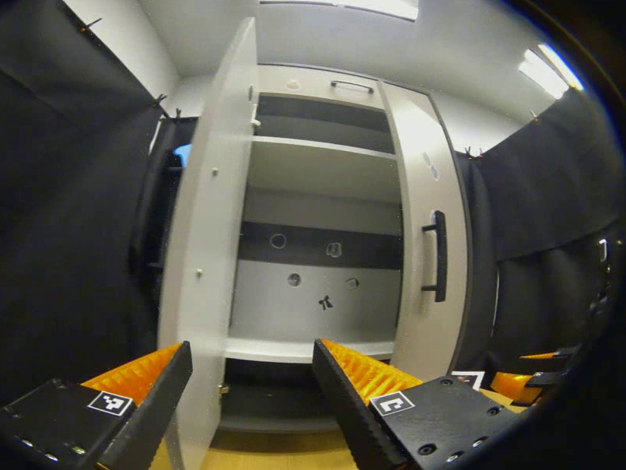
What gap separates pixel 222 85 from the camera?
0.17 m

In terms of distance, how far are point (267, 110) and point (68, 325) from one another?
0.83m

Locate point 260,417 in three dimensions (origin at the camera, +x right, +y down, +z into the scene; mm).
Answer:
(-82, 442, 393)

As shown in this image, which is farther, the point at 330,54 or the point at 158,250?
the point at 330,54

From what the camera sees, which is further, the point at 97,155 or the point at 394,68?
the point at 394,68

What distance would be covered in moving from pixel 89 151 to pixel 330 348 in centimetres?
79.8

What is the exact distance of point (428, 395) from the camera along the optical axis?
7.2cm

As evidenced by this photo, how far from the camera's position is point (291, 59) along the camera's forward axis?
1485 millimetres

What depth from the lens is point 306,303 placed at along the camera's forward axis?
0.65 meters

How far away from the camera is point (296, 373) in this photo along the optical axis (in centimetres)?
59.7

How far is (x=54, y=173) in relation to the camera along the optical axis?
0.34 m

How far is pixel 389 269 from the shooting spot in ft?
2.34

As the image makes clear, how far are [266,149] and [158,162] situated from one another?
0.59m

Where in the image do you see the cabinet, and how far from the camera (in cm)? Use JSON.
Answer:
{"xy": [320, 292], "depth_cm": 66.5}

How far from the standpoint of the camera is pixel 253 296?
2.064 ft

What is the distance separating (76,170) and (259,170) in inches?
20.32

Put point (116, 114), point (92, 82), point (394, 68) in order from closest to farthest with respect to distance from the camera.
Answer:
point (92, 82) → point (116, 114) → point (394, 68)

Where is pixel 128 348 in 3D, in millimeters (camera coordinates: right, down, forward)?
(-616, 465, 617)
